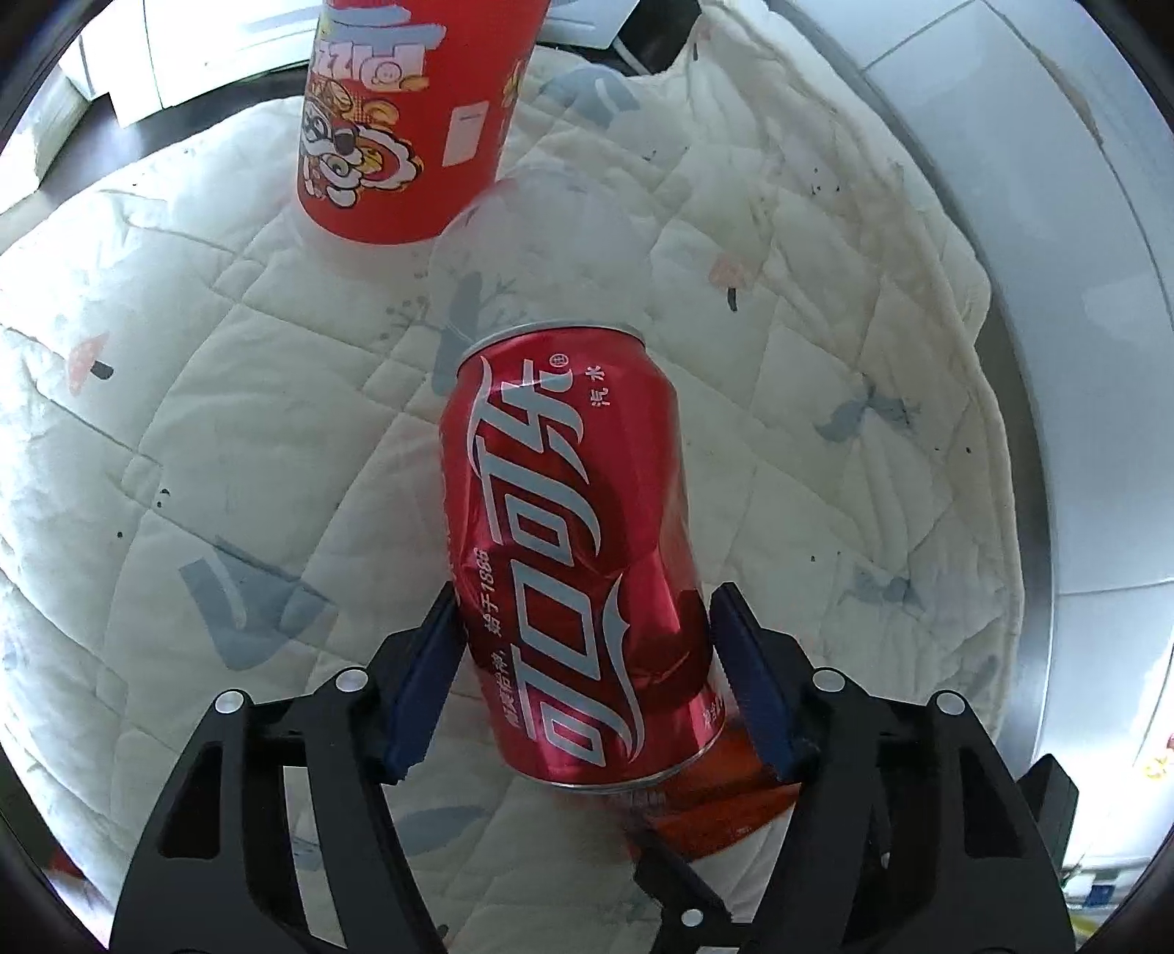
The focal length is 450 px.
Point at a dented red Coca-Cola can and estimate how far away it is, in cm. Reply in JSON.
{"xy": [580, 558], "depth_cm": 9.8}
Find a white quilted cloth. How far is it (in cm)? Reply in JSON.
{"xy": [221, 441], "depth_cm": 10.7}
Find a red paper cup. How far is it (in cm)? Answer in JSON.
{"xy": [397, 125], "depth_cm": 8.2}
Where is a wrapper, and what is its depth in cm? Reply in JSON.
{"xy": [720, 800], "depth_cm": 11.8}
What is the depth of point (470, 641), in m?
0.108
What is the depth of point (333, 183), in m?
0.098
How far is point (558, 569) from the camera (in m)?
0.098
